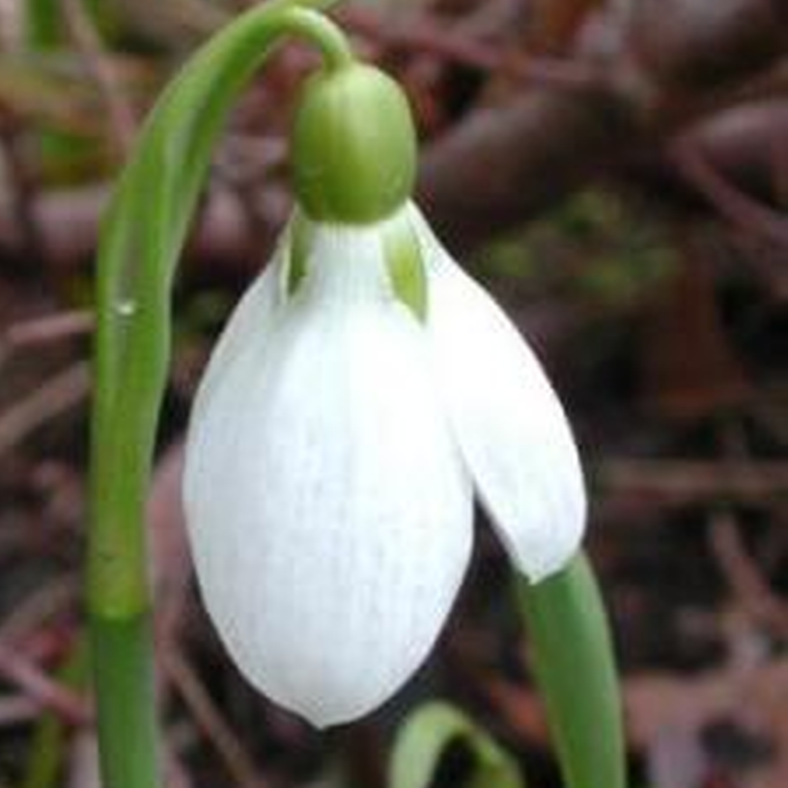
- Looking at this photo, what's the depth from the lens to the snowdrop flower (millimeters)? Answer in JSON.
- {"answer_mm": 212}
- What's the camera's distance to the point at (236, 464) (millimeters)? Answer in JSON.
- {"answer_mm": 215}
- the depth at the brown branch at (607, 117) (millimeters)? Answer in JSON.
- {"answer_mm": 356}
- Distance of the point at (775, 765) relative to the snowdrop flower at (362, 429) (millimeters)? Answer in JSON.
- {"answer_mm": 149}
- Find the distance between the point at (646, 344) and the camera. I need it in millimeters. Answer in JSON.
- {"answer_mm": 406}
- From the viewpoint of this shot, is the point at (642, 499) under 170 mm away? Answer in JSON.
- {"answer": false}
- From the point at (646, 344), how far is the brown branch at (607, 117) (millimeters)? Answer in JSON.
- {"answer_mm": 52}
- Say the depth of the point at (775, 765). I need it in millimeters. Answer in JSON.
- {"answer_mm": 355}
